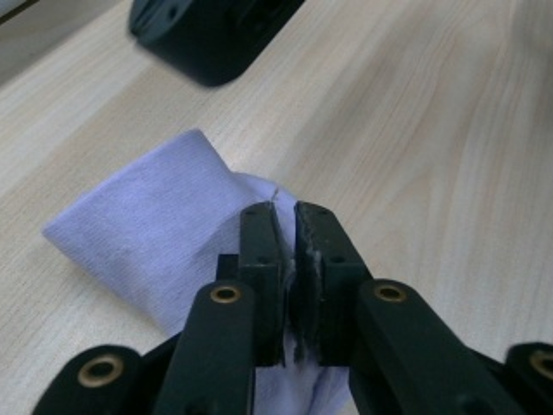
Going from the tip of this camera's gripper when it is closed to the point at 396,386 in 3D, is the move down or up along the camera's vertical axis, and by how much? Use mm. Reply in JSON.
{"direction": "down", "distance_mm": 18}

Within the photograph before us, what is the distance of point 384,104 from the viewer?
6.79 inches

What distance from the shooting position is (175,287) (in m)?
0.090

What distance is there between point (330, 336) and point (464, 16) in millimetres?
212

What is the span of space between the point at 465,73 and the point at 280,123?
100 millimetres

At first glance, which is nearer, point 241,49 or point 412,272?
point 241,49

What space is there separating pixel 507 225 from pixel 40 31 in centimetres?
21.8

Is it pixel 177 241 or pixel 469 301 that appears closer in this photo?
pixel 177 241

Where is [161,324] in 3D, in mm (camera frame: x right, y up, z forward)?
(-28, -28, 90)

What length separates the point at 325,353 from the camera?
0.075 meters

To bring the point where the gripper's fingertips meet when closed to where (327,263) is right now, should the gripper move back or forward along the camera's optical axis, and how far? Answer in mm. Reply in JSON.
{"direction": "back", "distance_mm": 39}

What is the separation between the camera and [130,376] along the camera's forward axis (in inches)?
2.05

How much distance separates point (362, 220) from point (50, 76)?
144 millimetres

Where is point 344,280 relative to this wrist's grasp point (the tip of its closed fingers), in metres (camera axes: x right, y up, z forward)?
(0.011, -0.007, -0.040)

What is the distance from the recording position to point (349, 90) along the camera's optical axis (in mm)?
174

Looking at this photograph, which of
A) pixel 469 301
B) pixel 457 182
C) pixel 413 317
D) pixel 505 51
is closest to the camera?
pixel 413 317

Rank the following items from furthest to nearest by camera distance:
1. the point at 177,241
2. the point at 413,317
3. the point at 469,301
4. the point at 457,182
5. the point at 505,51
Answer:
the point at 505,51 → the point at 457,182 → the point at 469,301 → the point at 177,241 → the point at 413,317

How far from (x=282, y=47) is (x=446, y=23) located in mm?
95

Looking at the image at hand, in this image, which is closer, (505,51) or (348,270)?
(348,270)

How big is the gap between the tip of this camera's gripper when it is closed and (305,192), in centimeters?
3.4

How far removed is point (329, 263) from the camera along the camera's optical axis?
0.074m

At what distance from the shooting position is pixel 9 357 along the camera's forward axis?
0.343 ft

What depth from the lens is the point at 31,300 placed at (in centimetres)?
11.3

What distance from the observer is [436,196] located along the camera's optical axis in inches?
5.96

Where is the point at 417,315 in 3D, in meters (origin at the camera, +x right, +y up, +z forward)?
(0.023, -0.018, 0.063)

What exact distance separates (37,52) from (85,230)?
0.122 metres

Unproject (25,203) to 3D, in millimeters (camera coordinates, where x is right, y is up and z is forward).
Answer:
(-89, 2, 127)
